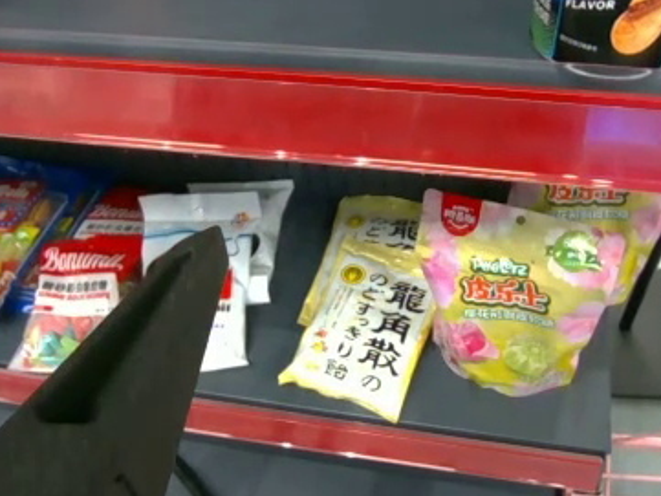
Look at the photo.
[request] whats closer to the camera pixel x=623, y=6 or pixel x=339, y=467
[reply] pixel x=623, y=6
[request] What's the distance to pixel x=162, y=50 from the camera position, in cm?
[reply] 28.0
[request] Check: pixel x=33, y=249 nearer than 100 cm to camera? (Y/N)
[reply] Y
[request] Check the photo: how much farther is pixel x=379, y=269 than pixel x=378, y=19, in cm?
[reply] 39.3
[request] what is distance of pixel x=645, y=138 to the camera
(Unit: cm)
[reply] 23.5
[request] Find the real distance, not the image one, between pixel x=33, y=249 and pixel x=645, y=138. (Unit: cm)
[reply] 72.0
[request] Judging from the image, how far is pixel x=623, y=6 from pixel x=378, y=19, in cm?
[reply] 10.8
